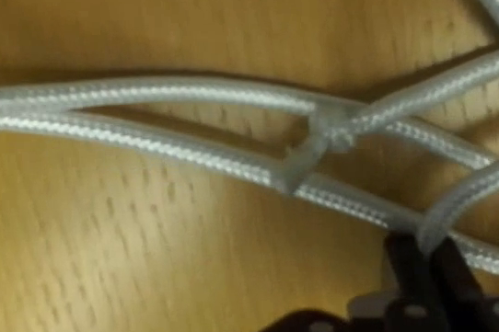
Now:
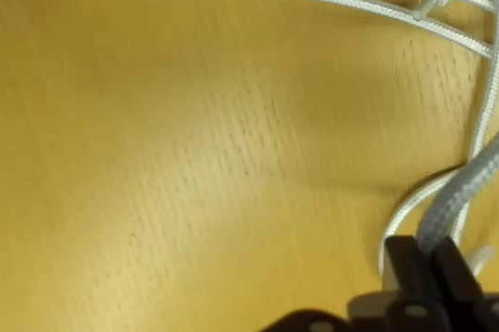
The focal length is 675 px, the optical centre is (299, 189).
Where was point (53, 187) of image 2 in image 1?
out of view
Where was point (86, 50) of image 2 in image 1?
out of view
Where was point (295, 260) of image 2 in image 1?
out of view
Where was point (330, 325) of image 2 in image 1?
on the gripper
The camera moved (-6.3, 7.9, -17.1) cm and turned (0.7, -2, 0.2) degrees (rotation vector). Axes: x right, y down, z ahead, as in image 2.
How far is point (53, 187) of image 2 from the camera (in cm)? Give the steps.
Match in image 1: out of view, so can't triangulate
Depth ≈ 37.4 cm
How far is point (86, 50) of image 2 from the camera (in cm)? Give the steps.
Match in image 1: out of view, so can't triangulate
Depth ≈ 35.1 cm
